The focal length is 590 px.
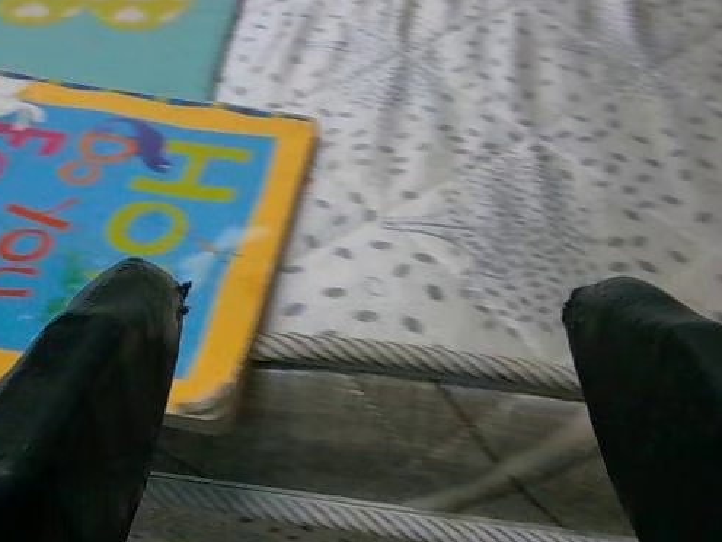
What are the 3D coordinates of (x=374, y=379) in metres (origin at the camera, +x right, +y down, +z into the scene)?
(0.005, 0.039, 0.216)

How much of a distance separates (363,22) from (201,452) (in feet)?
0.903

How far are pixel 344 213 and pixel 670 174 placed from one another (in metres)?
0.160

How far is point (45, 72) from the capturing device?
31.3 centimetres

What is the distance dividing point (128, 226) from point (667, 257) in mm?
225

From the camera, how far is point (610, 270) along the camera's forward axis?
0.820 ft

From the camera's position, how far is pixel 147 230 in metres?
0.234

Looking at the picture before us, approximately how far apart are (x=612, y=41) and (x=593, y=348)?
0.336 m

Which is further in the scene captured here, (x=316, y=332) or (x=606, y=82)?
(x=606, y=82)

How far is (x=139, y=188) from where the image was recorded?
9.81 inches

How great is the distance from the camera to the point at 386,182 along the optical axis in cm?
27.7

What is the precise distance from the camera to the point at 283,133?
0.282 m

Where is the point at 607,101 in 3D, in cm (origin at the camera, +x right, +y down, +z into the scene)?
(13.4, -9.2, 32.8)

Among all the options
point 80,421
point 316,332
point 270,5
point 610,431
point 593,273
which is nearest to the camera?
point 80,421

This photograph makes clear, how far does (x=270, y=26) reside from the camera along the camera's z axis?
363 millimetres

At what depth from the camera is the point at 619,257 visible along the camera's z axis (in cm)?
25.5

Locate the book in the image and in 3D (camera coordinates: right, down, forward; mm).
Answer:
[69, 214], at (-119, -23, 235)

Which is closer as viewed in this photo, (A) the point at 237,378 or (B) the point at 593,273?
(A) the point at 237,378
